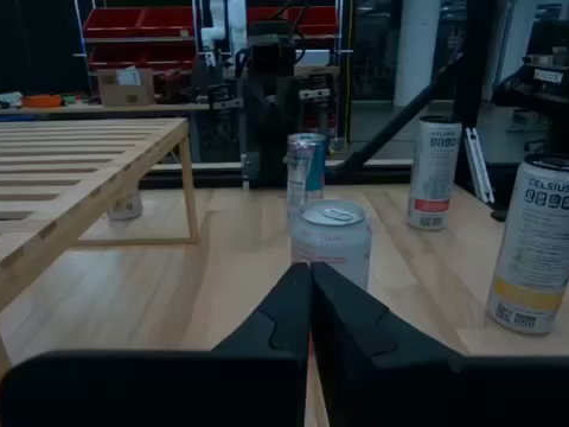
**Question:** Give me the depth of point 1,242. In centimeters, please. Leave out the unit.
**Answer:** 15.7

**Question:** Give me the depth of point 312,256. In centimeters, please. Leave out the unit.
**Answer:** 29.3

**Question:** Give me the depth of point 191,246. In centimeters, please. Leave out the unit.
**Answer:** 52.8

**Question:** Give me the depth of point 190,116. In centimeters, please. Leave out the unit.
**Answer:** 314.0

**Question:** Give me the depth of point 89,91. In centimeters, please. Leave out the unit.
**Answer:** 358.2

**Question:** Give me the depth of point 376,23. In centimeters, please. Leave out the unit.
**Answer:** 448.2

